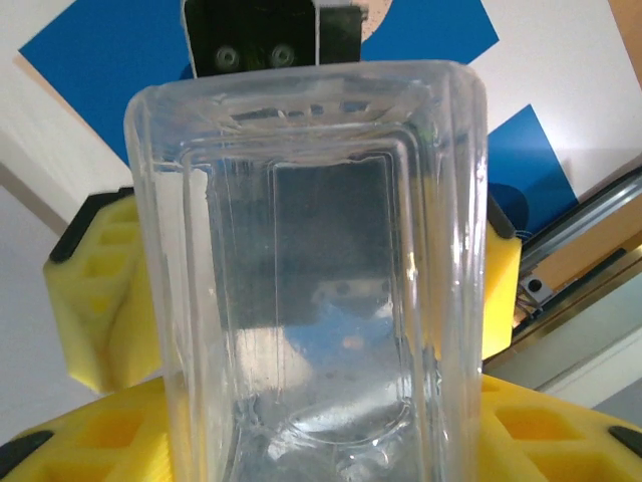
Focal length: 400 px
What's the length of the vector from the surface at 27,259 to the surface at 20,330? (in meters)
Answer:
0.115
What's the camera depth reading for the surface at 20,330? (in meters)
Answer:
0.433
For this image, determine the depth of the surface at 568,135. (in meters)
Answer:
0.709
